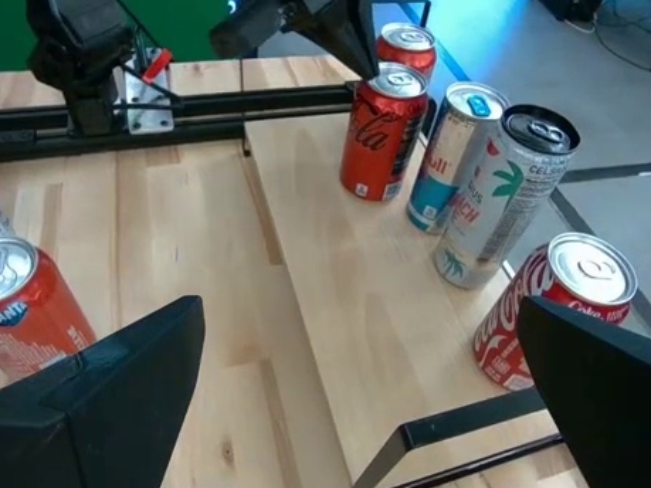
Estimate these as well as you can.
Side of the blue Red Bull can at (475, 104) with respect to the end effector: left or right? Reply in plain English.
For alignment with the blue Red Bull can at (475, 104), the direction of travel is right.
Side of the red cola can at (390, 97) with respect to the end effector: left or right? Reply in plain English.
For alignment with the red cola can at (390, 97), the direction of travel is right.
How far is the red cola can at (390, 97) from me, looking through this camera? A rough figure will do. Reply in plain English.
The distance from the camera to the red cola can at (390, 97) is 0.37 m.
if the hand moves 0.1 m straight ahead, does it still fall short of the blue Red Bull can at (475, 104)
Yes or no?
Yes
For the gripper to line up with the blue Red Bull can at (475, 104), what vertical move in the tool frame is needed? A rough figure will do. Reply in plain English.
From the hand camera's perspective, the blue Red Bull can at (475, 104) is offset from the gripper centerline by 0.03 m up.
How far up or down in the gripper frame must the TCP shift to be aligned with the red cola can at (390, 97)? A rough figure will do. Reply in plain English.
According to the wrist camera, the red cola can at (390, 97) sits relative to the claw's center line at 0.03 m up.
